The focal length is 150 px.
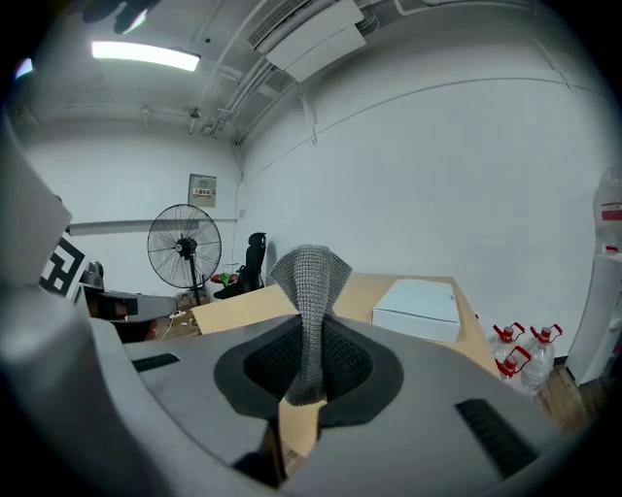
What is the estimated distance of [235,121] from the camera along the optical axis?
73.50 inches

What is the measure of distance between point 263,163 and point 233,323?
7.020 ft

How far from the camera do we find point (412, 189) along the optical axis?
82.3 centimetres

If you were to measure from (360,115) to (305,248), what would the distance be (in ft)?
4.870

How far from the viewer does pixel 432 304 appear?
0.337 metres

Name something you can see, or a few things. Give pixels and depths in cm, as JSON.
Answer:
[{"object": "grey knitted cloth", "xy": [311, 302], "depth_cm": 9.3}]

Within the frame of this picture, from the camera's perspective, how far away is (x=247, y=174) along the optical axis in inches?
91.02

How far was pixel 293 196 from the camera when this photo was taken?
158.3 cm

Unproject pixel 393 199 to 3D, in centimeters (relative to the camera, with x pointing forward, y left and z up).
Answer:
(91.5, -56.2, 30.7)

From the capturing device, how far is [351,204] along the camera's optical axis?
113.1 centimetres

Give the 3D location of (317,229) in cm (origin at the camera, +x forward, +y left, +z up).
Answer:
(137.8, -5.6, 13.7)

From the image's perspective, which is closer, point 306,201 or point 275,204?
point 306,201

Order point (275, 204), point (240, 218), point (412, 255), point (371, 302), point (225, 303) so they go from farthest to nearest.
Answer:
point (240, 218)
point (275, 204)
point (412, 255)
point (225, 303)
point (371, 302)

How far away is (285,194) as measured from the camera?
1.670 metres

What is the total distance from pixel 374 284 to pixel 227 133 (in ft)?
10.371

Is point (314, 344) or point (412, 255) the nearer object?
point (314, 344)

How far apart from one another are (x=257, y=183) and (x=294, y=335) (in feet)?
7.864

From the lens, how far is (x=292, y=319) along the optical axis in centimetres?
8.9
